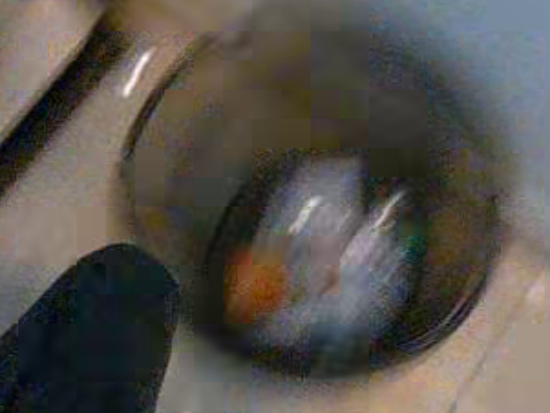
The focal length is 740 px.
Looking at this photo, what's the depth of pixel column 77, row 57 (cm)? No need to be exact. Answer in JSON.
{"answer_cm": 74}
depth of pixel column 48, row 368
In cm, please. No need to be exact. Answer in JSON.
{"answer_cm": 8}
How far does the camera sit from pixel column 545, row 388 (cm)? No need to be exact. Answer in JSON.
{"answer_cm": 63}
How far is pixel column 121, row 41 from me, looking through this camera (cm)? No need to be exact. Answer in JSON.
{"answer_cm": 74}
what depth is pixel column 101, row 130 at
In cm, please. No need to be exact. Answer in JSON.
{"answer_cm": 72}
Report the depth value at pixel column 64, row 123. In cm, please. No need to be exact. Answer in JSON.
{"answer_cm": 74}
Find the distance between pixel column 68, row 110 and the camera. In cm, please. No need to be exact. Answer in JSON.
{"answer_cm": 74}
